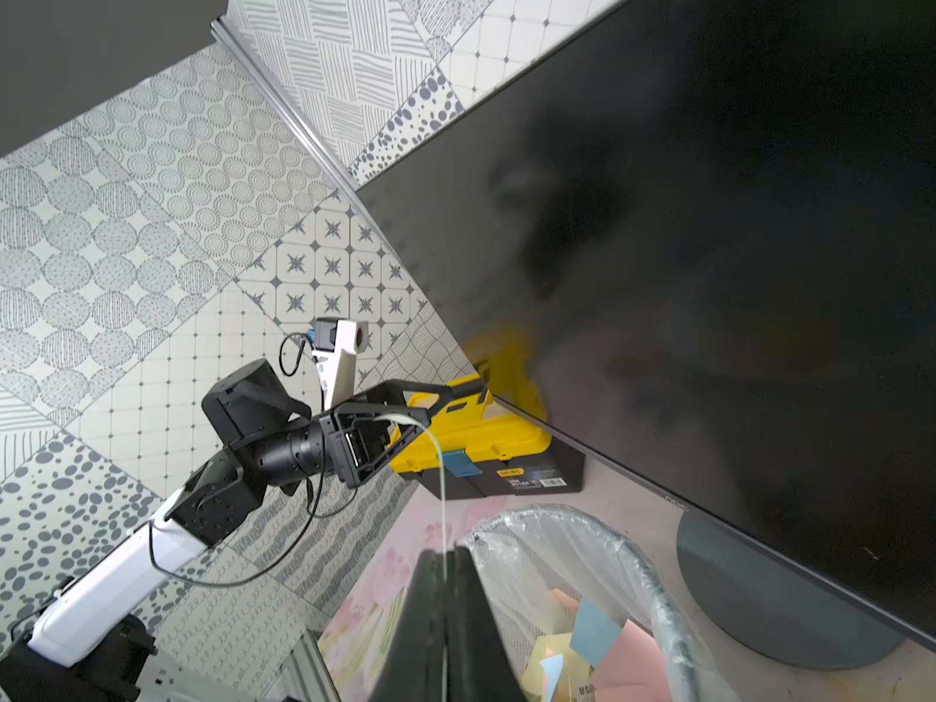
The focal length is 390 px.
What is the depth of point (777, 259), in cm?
15.2
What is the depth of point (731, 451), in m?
0.254
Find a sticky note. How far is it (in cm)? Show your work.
Location: (595, 632)
Opposite edges: (574, 651), (605, 614)
Apparent span = sqrt((605 - 574)**2 + (651 - 614)**2) = 48 px
Physical span ~ 4.6 cm
Depth = focal length * physical span / apparent span = 390 * 4.6 / 48 = 37.4 cm
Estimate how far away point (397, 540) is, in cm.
86.5
